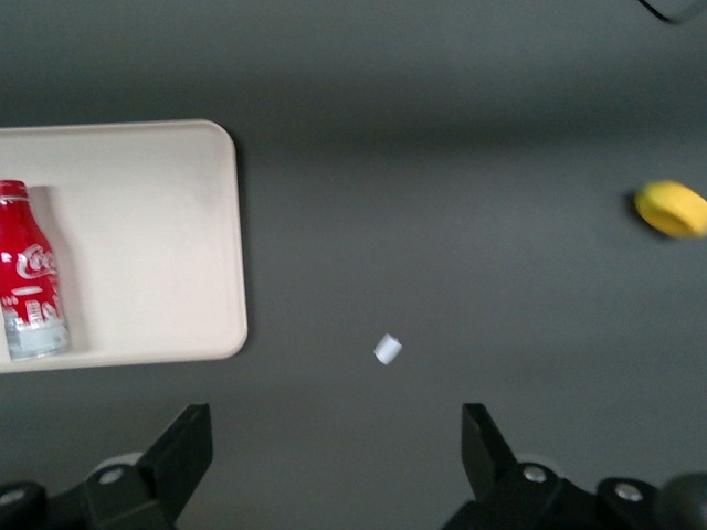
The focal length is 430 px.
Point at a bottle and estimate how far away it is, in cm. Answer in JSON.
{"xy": [27, 285], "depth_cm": 44.2}
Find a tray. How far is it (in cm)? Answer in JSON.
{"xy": [166, 232], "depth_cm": 48.8}
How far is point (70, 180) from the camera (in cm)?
47.8
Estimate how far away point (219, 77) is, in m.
0.483
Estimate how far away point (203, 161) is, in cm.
48.6
